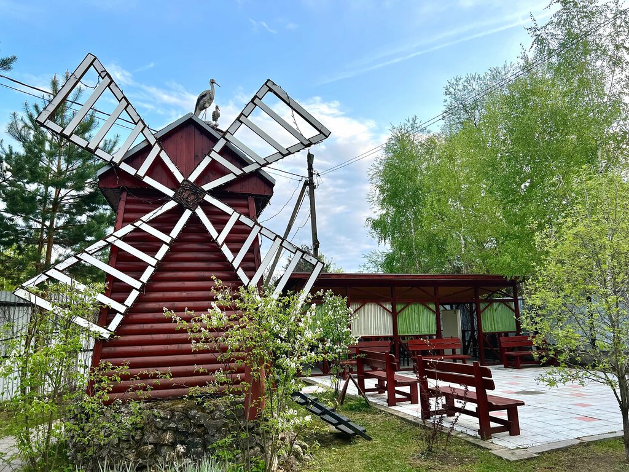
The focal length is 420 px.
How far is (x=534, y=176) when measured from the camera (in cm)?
1554

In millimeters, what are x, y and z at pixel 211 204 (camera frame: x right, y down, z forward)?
(-1814, -547, 7371)

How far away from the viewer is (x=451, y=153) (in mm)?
21172

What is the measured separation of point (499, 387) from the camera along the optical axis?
9945 millimetres

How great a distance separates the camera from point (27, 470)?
5086 mm

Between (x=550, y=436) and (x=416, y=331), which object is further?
(x=416, y=331)

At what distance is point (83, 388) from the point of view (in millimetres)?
4785

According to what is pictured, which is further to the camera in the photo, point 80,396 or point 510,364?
point 510,364

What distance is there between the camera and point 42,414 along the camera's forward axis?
14.7 ft

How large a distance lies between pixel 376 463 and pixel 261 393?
5.67 ft

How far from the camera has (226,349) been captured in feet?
21.4

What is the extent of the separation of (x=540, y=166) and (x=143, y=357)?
14.9 m

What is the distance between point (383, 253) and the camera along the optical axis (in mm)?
27250

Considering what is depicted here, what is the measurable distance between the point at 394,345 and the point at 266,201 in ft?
26.3

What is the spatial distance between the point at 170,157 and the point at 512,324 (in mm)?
13521

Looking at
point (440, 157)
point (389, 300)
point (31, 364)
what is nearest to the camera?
point (31, 364)

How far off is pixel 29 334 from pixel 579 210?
23.0 ft

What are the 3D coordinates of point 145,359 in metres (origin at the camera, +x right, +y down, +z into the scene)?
(-2.53, 1.86, 6.29)

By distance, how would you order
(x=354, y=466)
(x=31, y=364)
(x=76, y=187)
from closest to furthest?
1. (x=31, y=364)
2. (x=354, y=466)
3. (x=76, y=187)

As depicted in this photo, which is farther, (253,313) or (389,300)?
(389,300)

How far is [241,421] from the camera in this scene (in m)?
5.69

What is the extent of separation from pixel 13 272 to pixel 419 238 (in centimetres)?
1755

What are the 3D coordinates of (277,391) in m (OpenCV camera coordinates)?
(-0.39, 1.64, 4.43)
